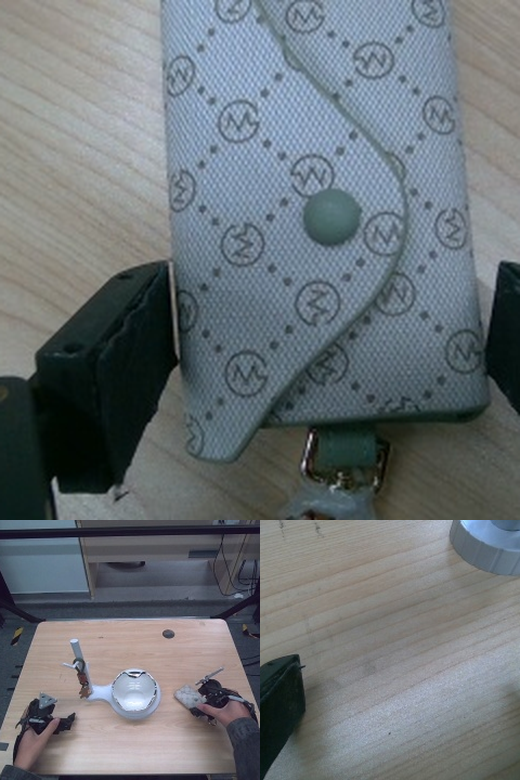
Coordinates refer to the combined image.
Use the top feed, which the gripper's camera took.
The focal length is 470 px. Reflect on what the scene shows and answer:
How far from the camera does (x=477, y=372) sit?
76 millimetres

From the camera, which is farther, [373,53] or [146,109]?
[146,109]

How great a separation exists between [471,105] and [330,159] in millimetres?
59

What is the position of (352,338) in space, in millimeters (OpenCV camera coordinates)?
(15, 13, 76)

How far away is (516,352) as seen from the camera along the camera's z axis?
80mm

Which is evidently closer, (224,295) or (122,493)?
(224,295)

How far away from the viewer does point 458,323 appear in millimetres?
77

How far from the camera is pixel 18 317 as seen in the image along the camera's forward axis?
0.120m

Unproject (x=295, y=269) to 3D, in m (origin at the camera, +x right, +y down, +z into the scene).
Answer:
(0.006, 0.002, 0.074)

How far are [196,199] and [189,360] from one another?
0.087ft

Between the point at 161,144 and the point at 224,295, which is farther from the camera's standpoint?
the point at 161,144

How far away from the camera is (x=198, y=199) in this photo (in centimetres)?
7.9

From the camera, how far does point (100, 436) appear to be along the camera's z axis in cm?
6.6

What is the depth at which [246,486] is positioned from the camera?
110 mm

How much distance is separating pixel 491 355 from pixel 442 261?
0.026 meters

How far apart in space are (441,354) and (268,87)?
0.052 meters

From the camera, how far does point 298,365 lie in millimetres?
83

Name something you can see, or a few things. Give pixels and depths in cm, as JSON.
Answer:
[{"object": "metal clasp", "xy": [343, 477], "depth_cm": 9.7}]
